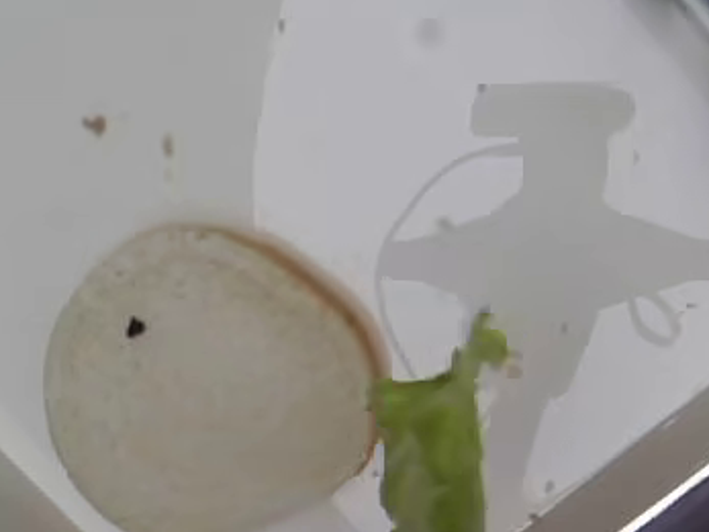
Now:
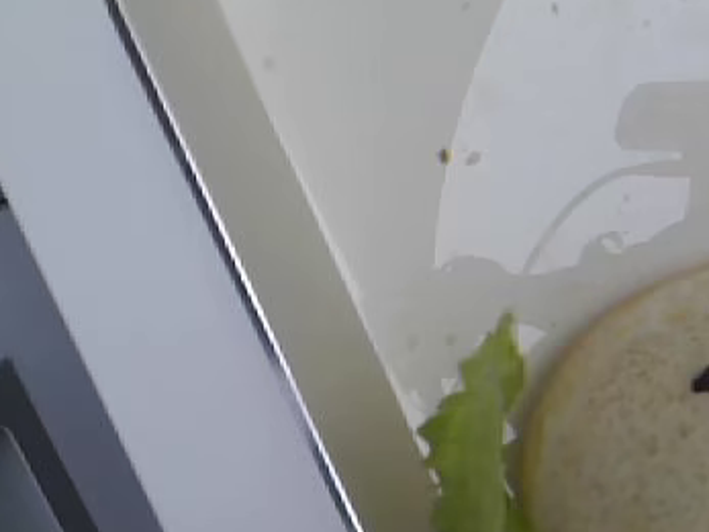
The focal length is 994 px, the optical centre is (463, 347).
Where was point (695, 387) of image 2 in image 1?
[130, 334]
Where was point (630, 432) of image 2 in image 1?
[104, 379]
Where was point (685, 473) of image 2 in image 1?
[149, 393]
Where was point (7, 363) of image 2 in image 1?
out of view
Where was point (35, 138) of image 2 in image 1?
out of view
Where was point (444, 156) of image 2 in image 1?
out of view
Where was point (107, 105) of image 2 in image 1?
out of view
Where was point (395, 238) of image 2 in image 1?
out of view
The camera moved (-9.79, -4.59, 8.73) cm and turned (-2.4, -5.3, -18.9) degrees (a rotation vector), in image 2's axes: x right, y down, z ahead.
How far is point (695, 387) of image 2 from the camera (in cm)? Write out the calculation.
Match in image 1: (130, 334)
Lens distortion: small
Corrected for the turn = (130, 334) rotated by (2.4, 5.3, 18.9) degrees = (255, 204)
Shift in x = 255 − 695 = -440 px
Pixels from centre = 255 − 463 = -208 px
Depth = (focal length × move right − pixels from centre × move ahead) ÷ shift = (994 × (-9.79) − (-208) × 8.73) ÷ (-440) = (-9731.26 − (-1815.84)) ÷ (-440) = -7915.42 ÷ (-440) = 18.0 cm
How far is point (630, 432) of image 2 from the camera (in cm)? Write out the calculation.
Match in image 1: (104, 379)
Lens distortion: small
Corrected for the turn = (104, 379) rotated by (2.4, 5.3, 18.9) degrees = (218, 238)
Shift in x = 218 − 630 = -412 px
Pixels from centre = 218 − 463 = -245 px
Depth = (focal length × move right − pixels from centre × move ahead) ÷ shift = (994 × (-9.79) − (-245) × 8.73) ÷ (-412) = (-9731.26 − (-2138.85)) ÷ (-412) = -7592.41 ÷ (-412) = 18.4 cm
